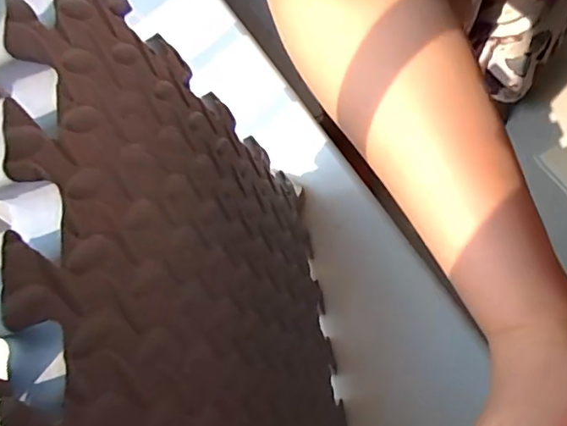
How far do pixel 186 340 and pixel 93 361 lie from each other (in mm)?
60

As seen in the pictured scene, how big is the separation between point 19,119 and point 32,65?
3.2 centimetres

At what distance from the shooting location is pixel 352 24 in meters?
0.266

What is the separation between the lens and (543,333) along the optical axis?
7.44 inches

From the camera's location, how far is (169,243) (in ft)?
0.892

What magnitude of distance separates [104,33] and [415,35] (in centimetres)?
15.4

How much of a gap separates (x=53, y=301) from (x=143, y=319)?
4.5 centimetres

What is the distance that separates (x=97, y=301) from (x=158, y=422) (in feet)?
0.171

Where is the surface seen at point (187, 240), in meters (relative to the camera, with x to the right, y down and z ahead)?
(-0.048, 0.016, 0.287)

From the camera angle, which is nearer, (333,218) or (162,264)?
(162,264)

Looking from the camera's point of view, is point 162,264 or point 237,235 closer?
point 162,264

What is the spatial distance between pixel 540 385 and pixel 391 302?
11.49 inches

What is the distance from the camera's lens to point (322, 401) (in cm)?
37.8

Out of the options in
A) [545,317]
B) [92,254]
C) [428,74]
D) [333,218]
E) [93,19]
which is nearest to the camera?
[545,317]

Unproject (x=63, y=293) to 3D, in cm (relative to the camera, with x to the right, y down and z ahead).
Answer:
(-7.4, 3.0, 19.5)

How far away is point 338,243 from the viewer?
1.628 ft

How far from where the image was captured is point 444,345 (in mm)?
436

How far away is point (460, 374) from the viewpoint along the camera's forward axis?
1.386 feet

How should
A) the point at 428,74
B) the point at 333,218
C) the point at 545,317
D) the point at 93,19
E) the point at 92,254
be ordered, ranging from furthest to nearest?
the point at 333,218, the point at 93,19, the point at 428,74, the point at 92,254, the point at 545,317

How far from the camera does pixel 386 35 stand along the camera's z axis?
0.246 meters

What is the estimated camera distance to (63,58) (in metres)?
0.255

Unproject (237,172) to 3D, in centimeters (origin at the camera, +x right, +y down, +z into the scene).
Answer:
(-2.9, -2.6, 38.5)

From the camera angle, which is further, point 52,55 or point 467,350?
point 467,350
